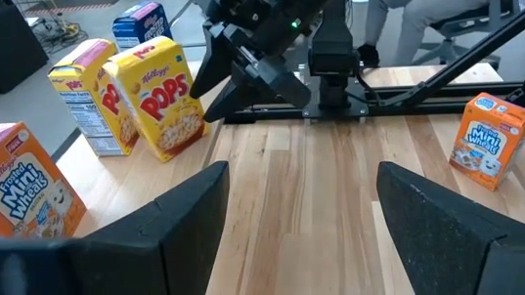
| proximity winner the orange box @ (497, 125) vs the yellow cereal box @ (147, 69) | The yellow cereal box |
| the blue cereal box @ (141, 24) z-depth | 43 cm |
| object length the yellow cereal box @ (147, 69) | 13 cm |
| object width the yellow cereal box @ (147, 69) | 7 cm |
